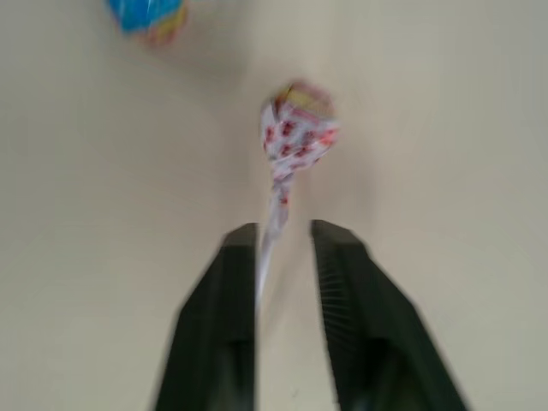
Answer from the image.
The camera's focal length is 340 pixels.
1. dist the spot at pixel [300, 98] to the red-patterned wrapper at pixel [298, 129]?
8 millimeters
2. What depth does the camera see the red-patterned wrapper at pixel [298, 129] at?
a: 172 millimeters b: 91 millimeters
b: 91 millimeters
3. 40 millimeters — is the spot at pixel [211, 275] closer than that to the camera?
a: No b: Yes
a: No
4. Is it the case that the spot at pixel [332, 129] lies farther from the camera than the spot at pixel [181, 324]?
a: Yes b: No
a: Yes
